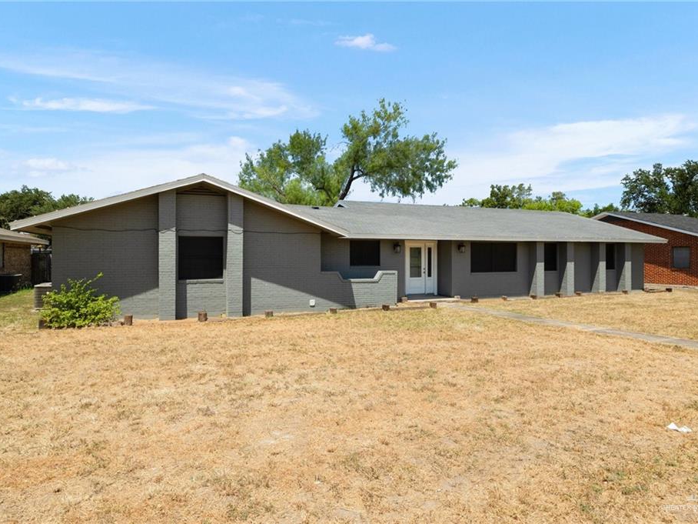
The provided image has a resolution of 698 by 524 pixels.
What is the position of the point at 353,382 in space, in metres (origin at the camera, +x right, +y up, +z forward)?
(0.07, -1.79, 6.78)

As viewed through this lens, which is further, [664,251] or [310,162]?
[310,162]

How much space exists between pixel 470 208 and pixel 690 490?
2074cm

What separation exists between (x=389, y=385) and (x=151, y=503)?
3819 mm

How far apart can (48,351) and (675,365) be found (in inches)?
448

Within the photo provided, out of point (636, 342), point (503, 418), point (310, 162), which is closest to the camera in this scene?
point (503, 418)

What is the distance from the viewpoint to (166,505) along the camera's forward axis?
340 centimetres

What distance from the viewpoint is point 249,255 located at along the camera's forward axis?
548 inches

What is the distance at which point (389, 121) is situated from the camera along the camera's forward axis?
130 feet

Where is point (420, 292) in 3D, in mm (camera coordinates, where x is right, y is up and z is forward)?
(2852, -1233, 18314)

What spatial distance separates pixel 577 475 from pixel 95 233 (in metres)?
12.8

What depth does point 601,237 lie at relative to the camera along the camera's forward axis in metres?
20.2

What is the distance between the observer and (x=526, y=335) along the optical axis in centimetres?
1060

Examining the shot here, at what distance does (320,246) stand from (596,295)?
498 inches

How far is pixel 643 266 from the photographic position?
2406 centimetres

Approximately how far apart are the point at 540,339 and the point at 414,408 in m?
5.68

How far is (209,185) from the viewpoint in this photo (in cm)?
1302

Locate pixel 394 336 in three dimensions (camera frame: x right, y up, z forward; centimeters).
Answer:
(105, -171, 1044)

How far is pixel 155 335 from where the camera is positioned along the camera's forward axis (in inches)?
413

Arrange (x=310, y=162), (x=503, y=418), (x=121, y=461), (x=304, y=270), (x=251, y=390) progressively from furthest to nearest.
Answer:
1. (x=310, y=162)
2. (x=304, y=270)
3. (x=251, y=390)
4. (x=503, y=418)
5. (x=121, y=461)

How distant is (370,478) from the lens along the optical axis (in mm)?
3866

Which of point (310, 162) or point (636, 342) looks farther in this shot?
point (310, 162)

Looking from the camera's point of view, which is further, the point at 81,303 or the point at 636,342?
the point at 81,303
